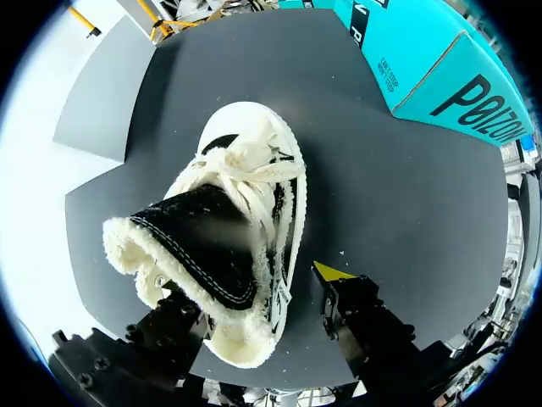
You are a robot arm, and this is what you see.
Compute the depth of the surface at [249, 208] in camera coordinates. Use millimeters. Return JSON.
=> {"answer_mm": 95}
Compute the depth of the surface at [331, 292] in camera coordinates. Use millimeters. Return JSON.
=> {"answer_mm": 77}
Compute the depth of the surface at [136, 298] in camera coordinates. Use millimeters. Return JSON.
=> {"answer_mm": 193}
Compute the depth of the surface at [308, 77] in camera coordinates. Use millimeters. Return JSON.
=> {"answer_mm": 178}
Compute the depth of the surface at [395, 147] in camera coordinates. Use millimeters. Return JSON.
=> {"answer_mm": 162}
